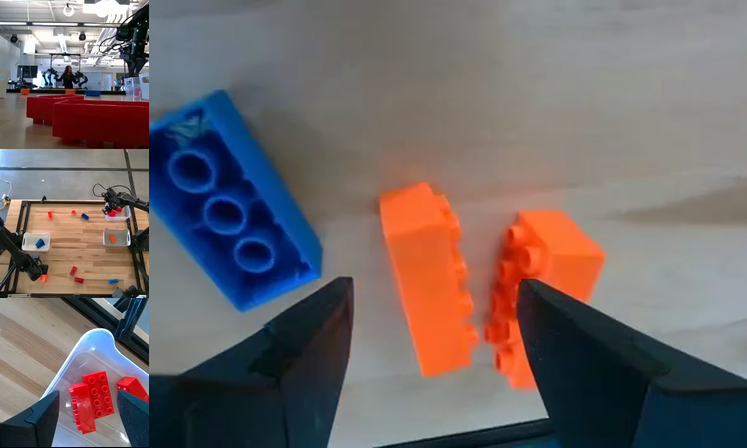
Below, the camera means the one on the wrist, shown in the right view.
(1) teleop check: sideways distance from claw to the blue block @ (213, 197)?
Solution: Left by 6.9 cm.
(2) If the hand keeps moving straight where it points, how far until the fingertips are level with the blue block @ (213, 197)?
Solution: Around 2.3 cm.
